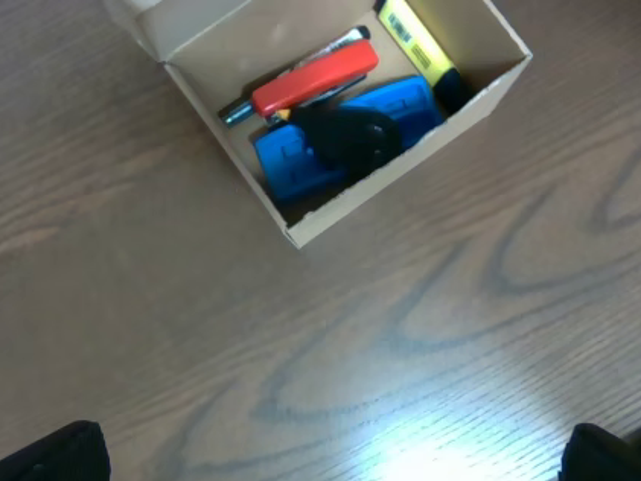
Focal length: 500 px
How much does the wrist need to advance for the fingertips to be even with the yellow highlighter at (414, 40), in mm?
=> about 362 millimetres
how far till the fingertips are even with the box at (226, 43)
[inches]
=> about 11.2 inches
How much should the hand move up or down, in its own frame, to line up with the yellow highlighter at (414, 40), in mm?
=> up by 68 millimetres
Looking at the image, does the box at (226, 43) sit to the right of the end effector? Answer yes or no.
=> no
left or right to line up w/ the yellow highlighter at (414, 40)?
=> right
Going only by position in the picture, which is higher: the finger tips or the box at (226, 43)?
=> the box at (226, 43)
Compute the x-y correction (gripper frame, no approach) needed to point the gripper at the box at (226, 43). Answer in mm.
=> left by 67 millimetres; up by 67 millimetres
